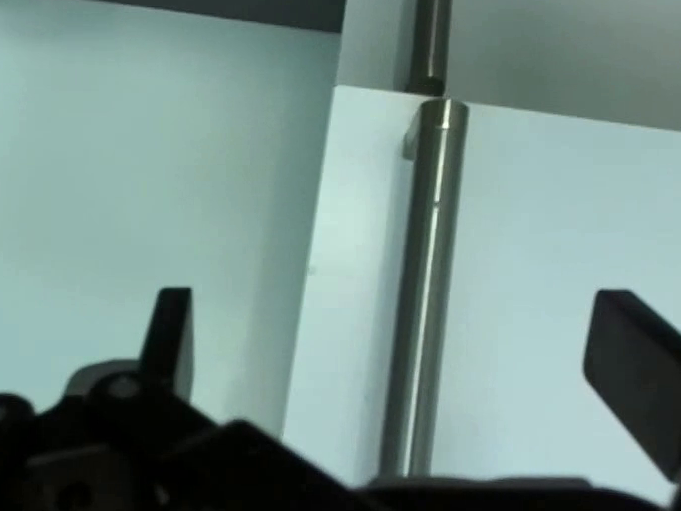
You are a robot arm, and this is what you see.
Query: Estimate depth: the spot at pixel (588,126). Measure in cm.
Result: Somewhere near 36.2 cm.
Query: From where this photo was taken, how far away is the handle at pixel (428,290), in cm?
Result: That's 31.5 cm.
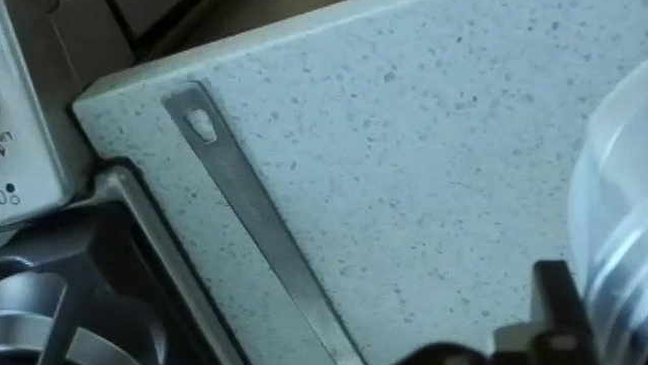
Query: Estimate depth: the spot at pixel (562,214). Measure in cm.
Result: Somewhere near 36.5 cm.
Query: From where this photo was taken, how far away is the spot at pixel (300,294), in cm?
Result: That's 40.2 cm.
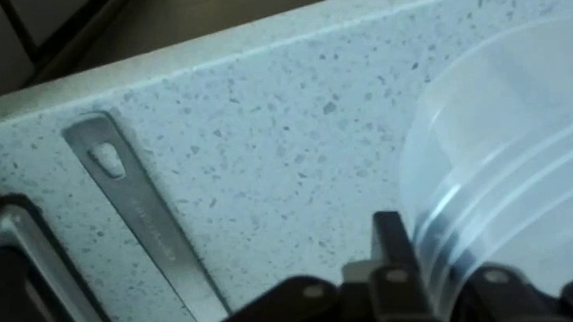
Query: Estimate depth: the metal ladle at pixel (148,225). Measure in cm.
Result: Somewhere near 25.1 cm.
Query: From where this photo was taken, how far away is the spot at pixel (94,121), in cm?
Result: That's 22.7 cm.
